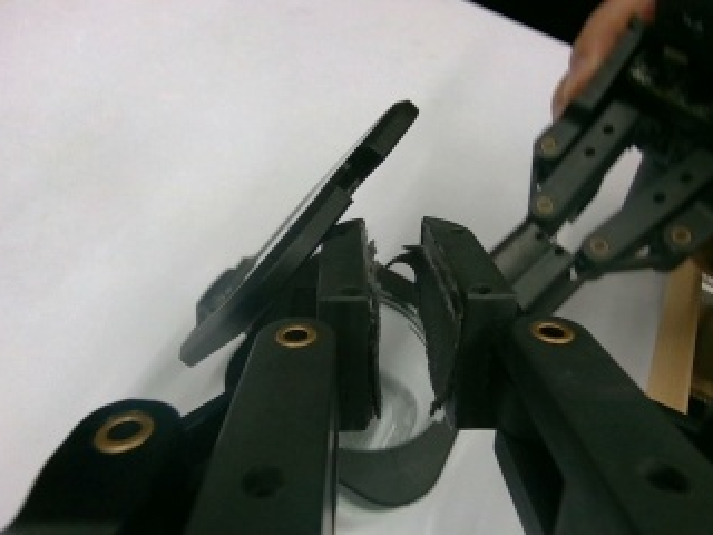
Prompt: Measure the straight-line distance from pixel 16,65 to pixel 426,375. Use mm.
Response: approx. 332mm

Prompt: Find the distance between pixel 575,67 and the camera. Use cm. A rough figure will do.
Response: approx. 17cm

